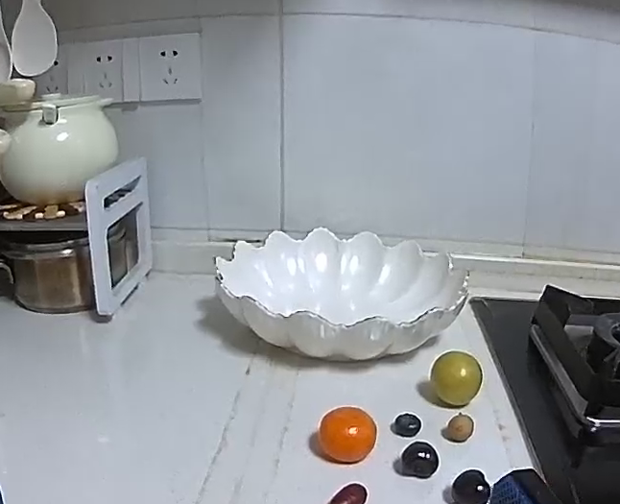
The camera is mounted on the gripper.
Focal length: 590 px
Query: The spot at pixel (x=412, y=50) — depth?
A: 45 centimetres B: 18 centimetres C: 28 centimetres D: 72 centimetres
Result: D
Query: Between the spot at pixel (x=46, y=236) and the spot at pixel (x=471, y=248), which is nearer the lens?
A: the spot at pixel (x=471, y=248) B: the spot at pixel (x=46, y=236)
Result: B
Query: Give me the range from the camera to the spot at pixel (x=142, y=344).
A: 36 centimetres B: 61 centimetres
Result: B
